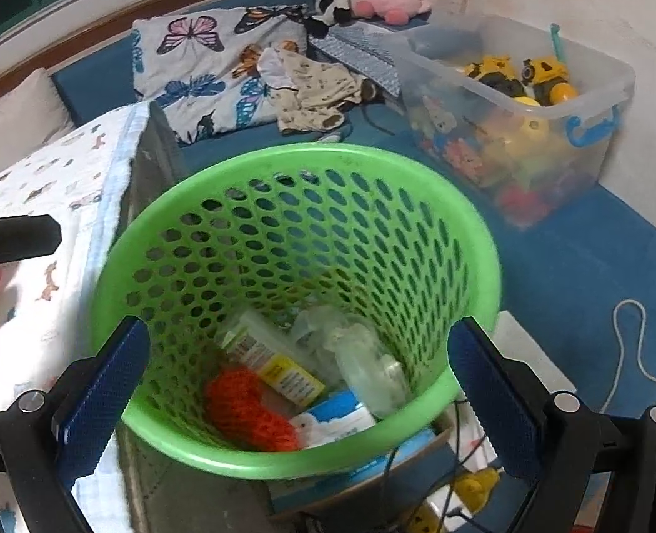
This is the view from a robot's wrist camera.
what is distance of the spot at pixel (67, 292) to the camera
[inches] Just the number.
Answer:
10.5
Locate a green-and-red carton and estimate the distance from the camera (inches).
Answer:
Green-and-red carton not found
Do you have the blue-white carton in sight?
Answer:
Yes
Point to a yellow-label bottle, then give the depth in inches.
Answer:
(271, 357), 13.7 inches
